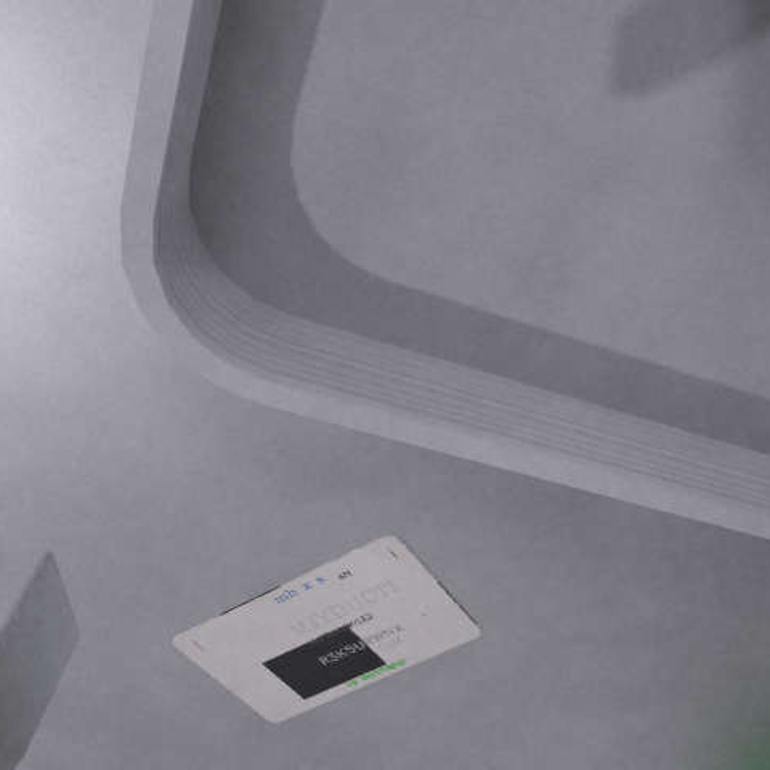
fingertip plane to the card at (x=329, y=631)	4.6 in
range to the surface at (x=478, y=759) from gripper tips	9.6 in
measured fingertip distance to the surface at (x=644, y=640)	7.8 in
